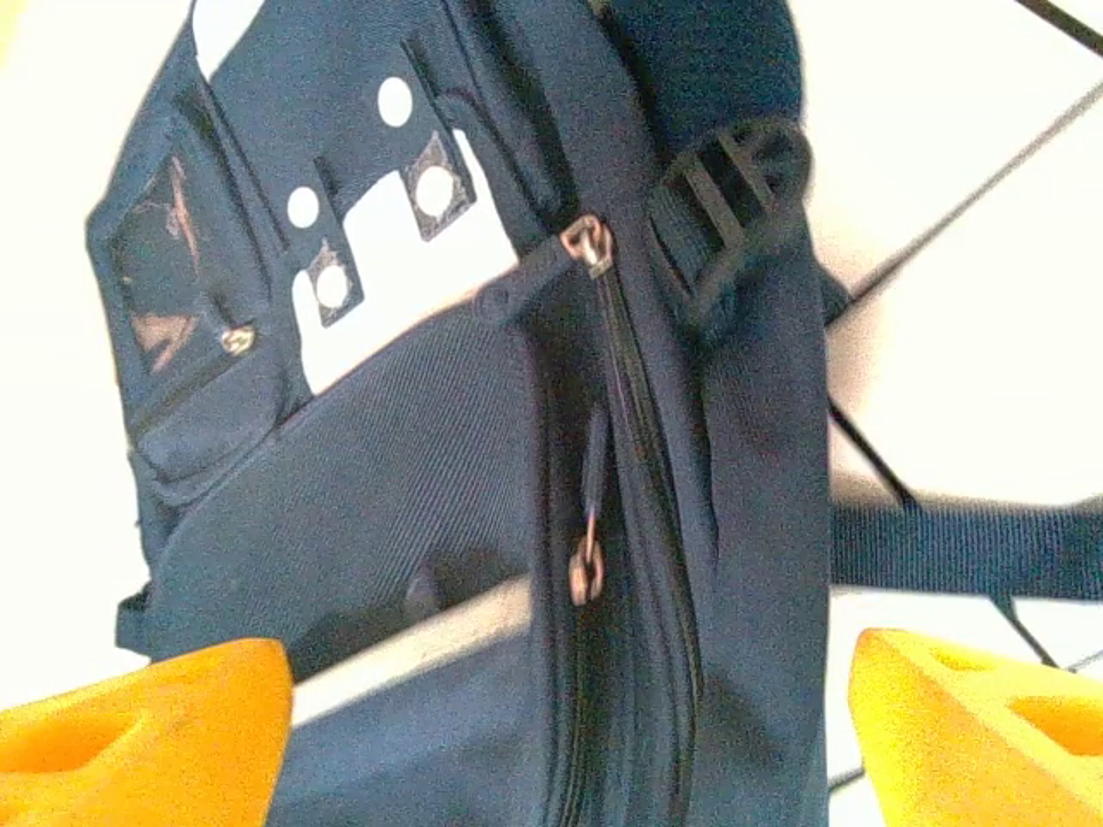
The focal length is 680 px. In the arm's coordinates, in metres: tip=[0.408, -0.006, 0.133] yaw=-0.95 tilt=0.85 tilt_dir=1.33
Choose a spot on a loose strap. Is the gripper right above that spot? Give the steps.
Loose strap: pixel (967, 547)
Spot straight below the gripper: (773, 603)
Gap right in the image ≈ 0.036 m
Gap up in the image ≈ 0.011 m
Image right, in the arm's axes = (cos(yaw), sin(yaw)) = (cos(-0.95), sin(-0.95)) = (0.582, -0.813)
Image up, in the arm's axes = (-sin(yaw), cos(yaw)) = (0.813, 0.582)
Move = gap right * image right + gap up * image up = 0.036 * (0.582, -0.813) + 0.011 * (0.813, 0.582) = (0.030, -0.023) m
New position = tip + move = (0.408, -0.006) + (0.030, -0.023) = (0.438, -0.029) m
Distance to move = sqrt(0.030^2 + (-0.023)^2) = 0.038 m
Lined up (within 0.02 m)? 0.038 >= 0.02, so no
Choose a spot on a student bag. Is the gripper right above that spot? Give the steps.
Student bag: pixel (431, 517)
Spot straight below the gripper: (773, 603)
Gap right in the image ≈ -0.121 m
Gap up in the image ≈ 0.021 m
Image right, in the arm's axes = (cos(yaw), sin(yaw)) = (cos(-0.95), sin(-0.95)) = (0.582, -0.813)
Image up, in the arm's axes = (-sin(yaw), cos(yaw)) = (0.813, 0.582)
Move = gap right * image right + gap up * image up = -0.121 * (0.582, -0.813) + 0.021 * (0.813, 0.582) = (-0.053, 0.111) m
New position = tip + move = (0.408, -0.006) + (-0.053, 0.111) = (0.355, 0.105) m
Distance to move = sqrt((-0.053)^2 + 0.111^2) = 0.123 m
Lined up (within 0.02 m)? 0.123 >= 0.02, so no
